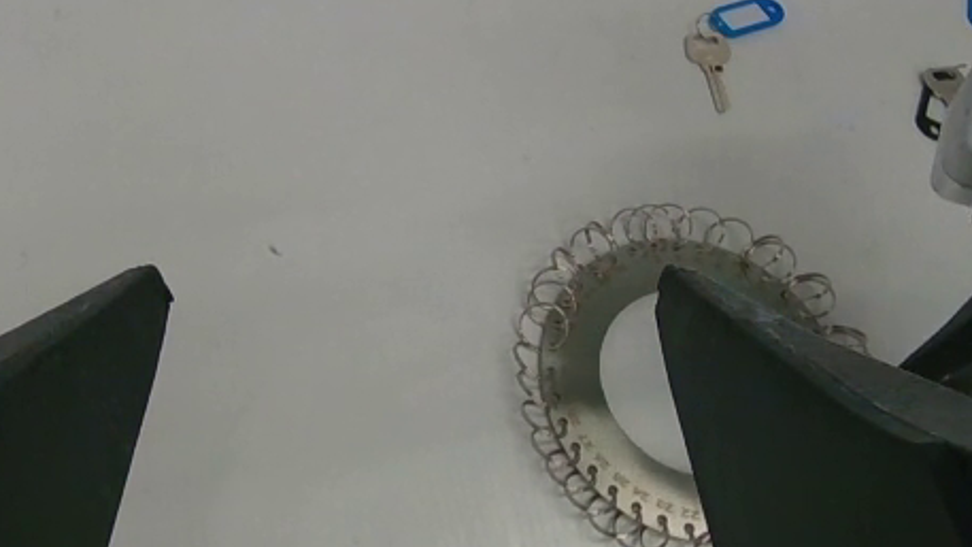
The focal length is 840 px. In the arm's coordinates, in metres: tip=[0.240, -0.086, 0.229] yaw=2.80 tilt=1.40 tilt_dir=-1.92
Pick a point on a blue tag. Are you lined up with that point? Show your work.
Blue tag: at (745, 15)
Spot straight below the gripper: (383, 493)
Gap right in the image ~ 0.204 m
Gap up in the image ~ 0.266 m
Image right, in the arm's axes = (cos(yaw), sin(yaw)) = (cos(2.80), sin(2.80)) = (-0.942, 0.335)
Image up, in the arm's axes = (-sin(yaw), cos(yaw)) = (-0.335, -0.942)
Move = gap right * image right + gap up * image up = 0.204 * (-0.942, 0.335) + 0.266 * (-0.335, -0.942) = (-0.281, -0.182) m
Goal = tip + move = (0.240, -0.086) + (-0.281, -0.182) = (-0.041, -0.268) m
Distance to move = sqrt((-0.281)**2 + (-0.182)**2) = 0.335 m
Lined up (within 0.02 m)? 0.335 >= 0.02, so no
